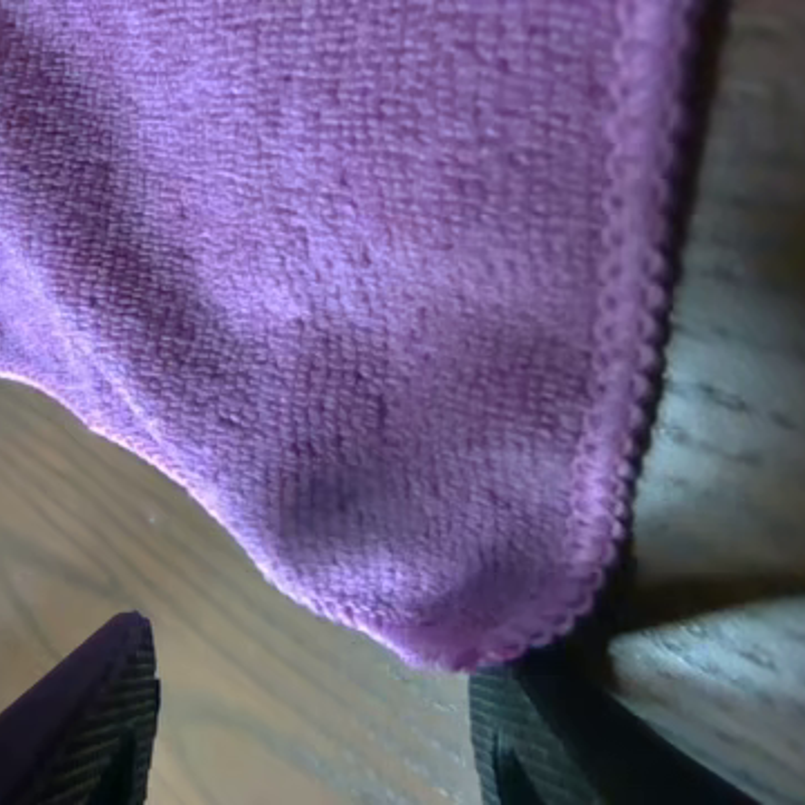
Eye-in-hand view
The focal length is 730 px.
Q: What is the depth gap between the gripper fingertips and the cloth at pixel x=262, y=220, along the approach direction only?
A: around 1.5 cm
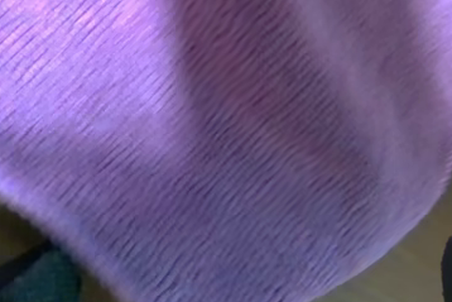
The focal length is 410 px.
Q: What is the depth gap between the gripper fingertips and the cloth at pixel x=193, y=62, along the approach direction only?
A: around 2.4 cm
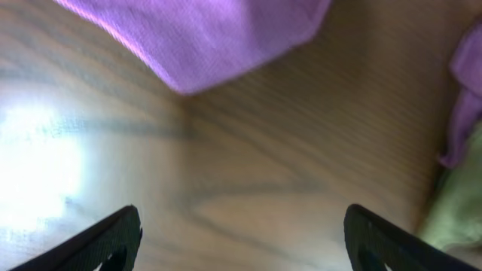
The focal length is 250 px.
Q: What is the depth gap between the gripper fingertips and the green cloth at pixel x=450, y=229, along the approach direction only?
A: around 8.7 cm
